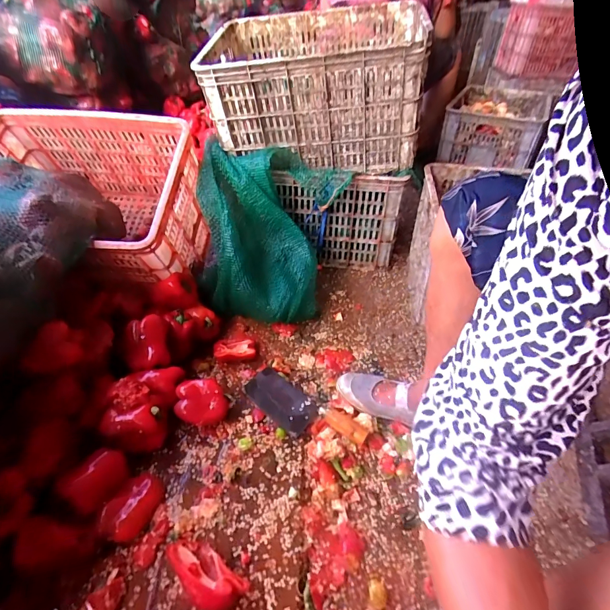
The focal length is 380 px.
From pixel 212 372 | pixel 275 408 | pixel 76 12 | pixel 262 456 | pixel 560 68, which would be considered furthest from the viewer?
pixel 560 68

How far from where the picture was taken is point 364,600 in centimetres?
52.4

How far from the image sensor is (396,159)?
3.077 feet

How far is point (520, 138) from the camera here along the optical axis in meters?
1.365

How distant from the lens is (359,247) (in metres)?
1.105

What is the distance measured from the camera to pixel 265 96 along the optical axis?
2.827 feet

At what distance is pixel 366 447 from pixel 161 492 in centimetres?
35.8

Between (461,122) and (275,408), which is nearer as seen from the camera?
(275,408)

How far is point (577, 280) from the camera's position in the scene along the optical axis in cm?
19.9

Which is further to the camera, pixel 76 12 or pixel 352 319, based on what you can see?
pixel 76 12

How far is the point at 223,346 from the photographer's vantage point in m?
0.868

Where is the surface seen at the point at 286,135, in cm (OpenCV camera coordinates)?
(-4.7, -42.3, 93.7)

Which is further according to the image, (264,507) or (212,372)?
(212,372)

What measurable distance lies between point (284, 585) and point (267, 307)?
0.538 m

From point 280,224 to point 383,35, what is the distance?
595 millimetres

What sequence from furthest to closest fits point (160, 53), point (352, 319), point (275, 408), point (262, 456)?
1. point (160, 53)
2. point (352, 319)
3. point (275, 408)
4. point (262, 456)

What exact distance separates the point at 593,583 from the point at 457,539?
0.142 metres

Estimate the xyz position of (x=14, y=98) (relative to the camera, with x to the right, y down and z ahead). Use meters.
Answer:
(-0.901, -0.643, 1.166)

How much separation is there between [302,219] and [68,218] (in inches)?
22.06

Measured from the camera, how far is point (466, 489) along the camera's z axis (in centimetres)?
25.0

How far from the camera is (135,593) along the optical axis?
513mm

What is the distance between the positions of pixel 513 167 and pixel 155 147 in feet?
4.151

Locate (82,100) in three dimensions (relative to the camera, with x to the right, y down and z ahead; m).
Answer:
(-0.805, -0.743, 1.360)
